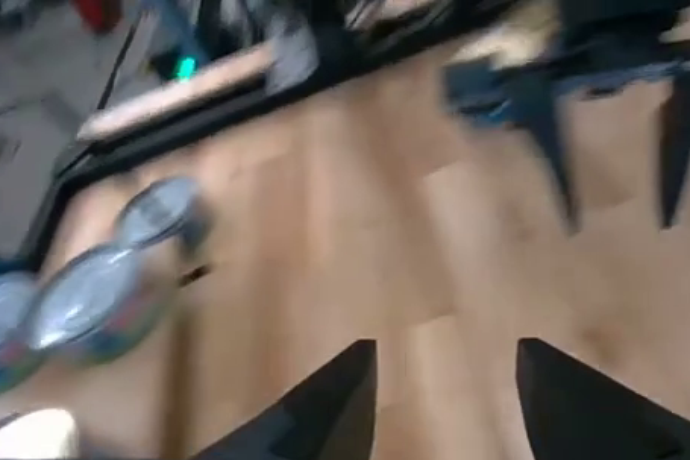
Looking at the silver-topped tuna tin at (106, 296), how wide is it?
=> The real-world width of the silver-topped tuna tin at (106, 296) is close to 8.5 cm.
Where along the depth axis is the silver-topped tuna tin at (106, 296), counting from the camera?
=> The silver-topped tuna tin at (106, 296) sits 32.3 cm from the camera.
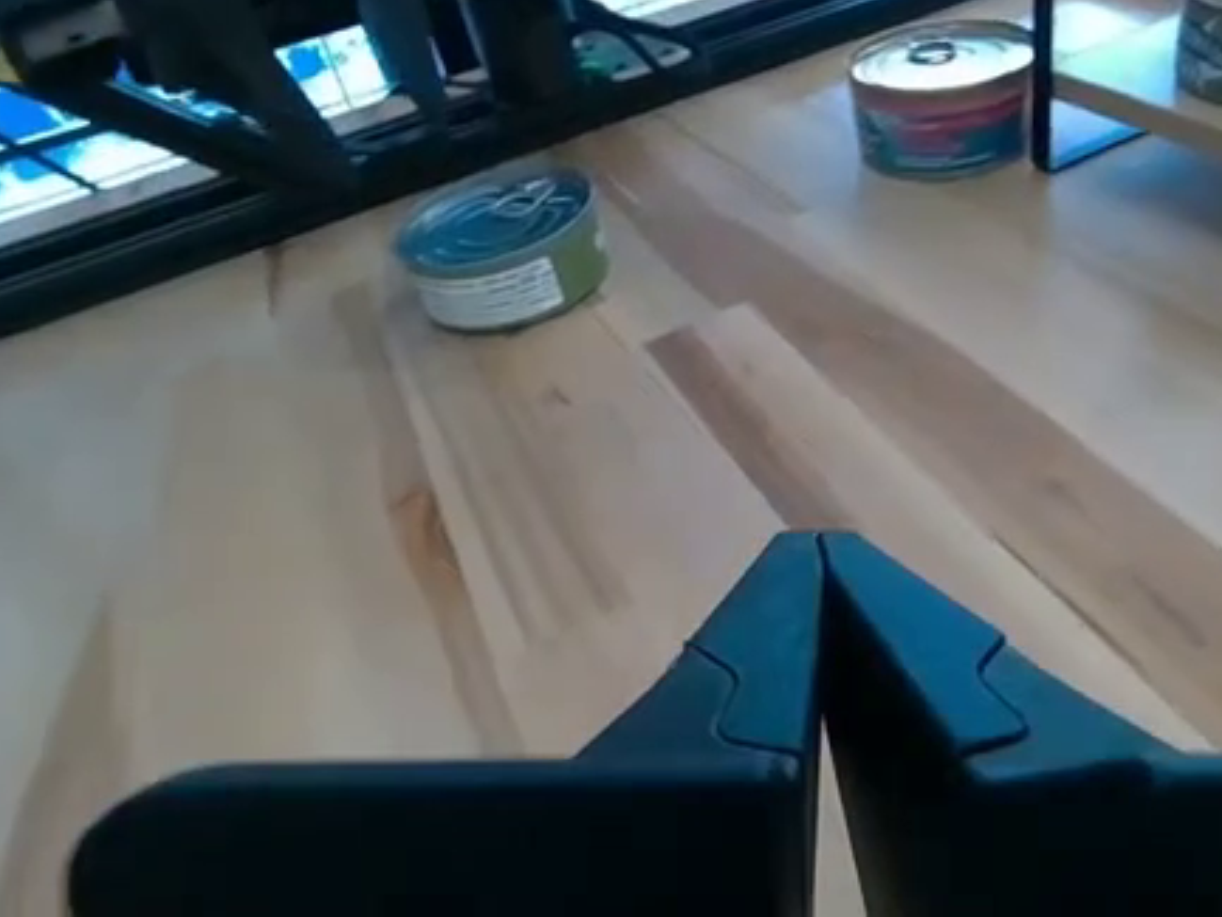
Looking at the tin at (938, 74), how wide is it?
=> The real-world width of the tin at (938, 74) is close to 7.0 cm.
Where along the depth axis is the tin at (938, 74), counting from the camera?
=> The tin at (938, 74) sits 39.2 cm from the camera.
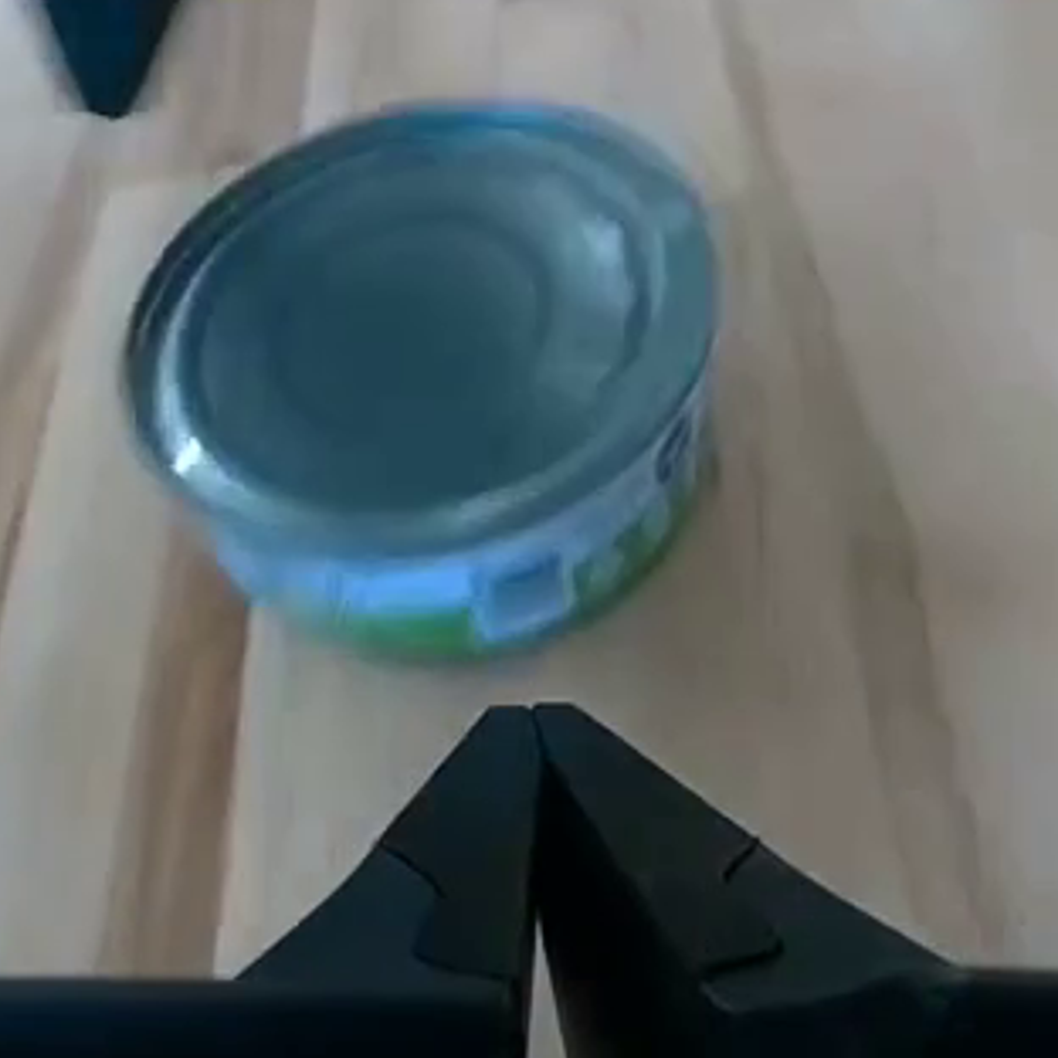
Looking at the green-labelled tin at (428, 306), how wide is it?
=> The real-world width of the green-labelled tin at (428, 306) is close to 8.0 cm.
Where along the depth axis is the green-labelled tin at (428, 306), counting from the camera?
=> The green-labelled tin at (428, 306) sits 15.5 cm from the camera.
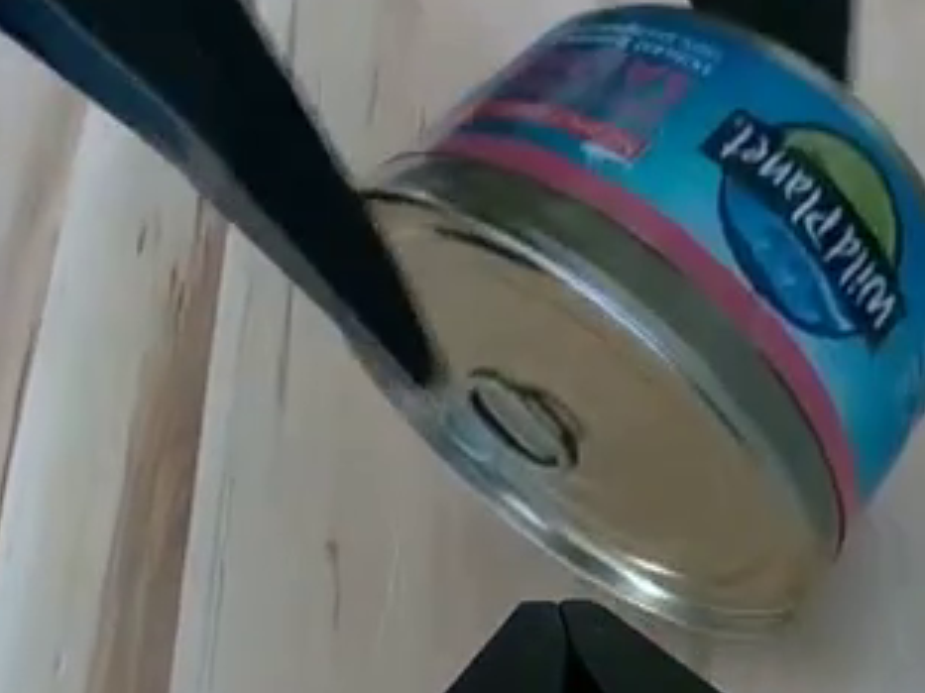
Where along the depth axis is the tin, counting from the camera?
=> The tin sits 10.1 cm from the camera.
